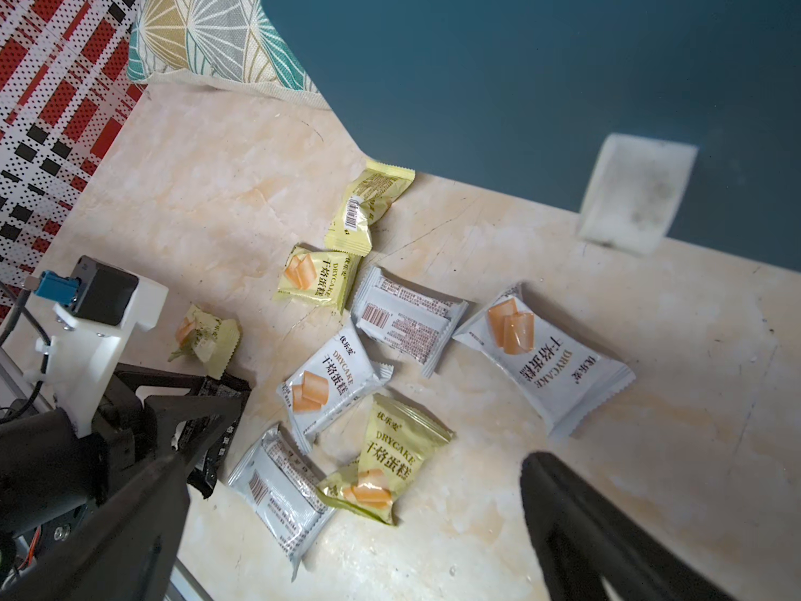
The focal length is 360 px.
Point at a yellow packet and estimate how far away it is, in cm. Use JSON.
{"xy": [384, 182], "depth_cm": 29.5}
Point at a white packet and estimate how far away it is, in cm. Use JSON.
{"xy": [566, 379], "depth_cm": 20.6}
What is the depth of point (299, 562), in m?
0.238
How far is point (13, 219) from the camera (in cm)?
54.9
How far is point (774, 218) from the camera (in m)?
0.076
